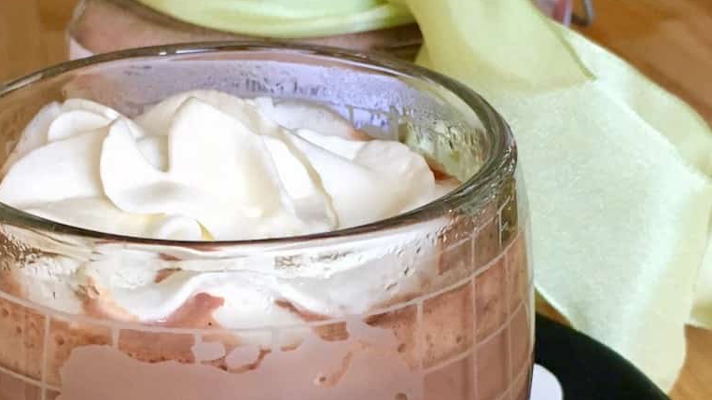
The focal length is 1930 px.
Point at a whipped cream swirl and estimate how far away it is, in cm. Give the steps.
Pixel: (209, 168)
Edges: (7, 165), (451, 185)
Apparent size = √((451 - 7)² + (185 - 165)²) = 444 px
Physical size ≈ 6.7 cm
Depth = focal length × physical size / apparent size = 1930 × 6.7 / 444 = 29.1 cm
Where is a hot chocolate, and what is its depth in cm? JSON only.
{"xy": [230, 379], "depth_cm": 26.6}
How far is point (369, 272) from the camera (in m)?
0.27
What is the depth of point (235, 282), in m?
0.26
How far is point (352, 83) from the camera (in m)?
0.33
